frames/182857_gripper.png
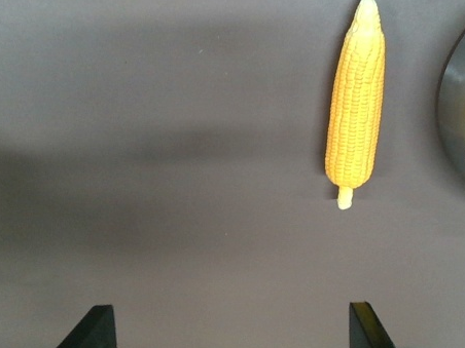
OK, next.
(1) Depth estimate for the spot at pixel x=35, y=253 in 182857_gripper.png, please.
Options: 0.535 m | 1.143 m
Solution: 0.535 m
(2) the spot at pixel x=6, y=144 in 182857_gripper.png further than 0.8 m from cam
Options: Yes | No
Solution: No
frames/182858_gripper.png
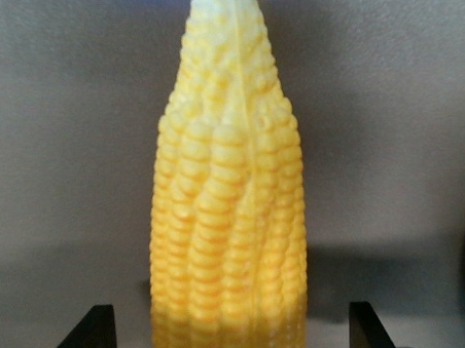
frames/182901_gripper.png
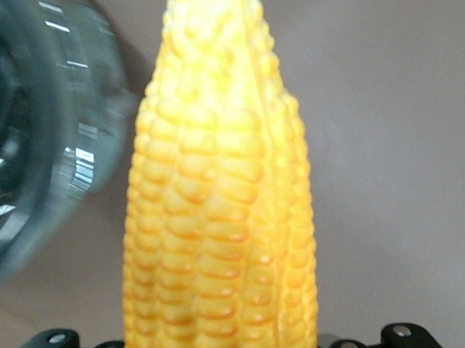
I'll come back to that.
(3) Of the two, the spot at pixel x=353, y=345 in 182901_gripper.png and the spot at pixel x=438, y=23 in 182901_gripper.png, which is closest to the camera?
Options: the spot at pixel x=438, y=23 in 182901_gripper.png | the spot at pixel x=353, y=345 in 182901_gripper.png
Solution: the spot at pixel x=353, y=345 in 182901_gripper.png
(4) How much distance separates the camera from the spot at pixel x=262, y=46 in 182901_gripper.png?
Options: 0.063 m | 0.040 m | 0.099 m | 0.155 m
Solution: 0.099 m
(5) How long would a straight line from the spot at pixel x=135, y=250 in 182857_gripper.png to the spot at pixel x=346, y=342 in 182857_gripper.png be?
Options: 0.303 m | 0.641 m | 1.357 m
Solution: 0.303 m
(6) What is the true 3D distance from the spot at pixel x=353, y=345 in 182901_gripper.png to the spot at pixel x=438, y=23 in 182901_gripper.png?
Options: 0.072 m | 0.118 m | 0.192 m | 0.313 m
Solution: 0.313 m
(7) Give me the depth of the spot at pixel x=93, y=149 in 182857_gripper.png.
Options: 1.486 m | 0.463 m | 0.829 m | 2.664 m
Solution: 0.463 m
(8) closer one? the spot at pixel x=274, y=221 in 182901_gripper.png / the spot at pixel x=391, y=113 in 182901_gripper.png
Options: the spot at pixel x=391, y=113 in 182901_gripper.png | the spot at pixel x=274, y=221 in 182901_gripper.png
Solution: the spot at pixel x=274, y=221 in 182901_gripper.png
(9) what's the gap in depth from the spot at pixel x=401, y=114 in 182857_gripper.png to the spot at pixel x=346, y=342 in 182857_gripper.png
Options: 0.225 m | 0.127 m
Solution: 0.127 m
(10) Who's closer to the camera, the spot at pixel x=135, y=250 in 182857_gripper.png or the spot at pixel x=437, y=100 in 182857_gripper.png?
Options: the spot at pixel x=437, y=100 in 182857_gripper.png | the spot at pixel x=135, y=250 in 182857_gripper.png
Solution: the spot at pixel x=437, y=100 in 182857_gripper.png
